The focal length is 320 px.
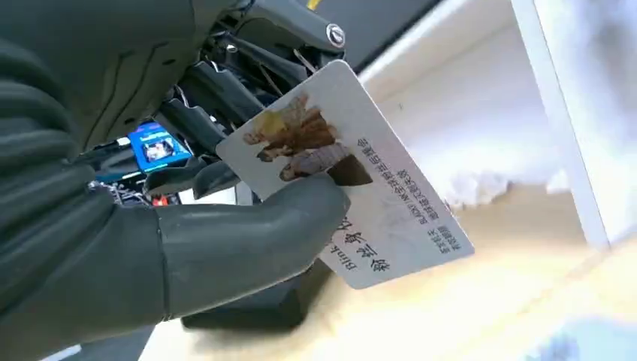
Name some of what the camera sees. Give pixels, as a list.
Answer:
- white printed card [353,187]

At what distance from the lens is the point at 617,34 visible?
25.9 centimetres
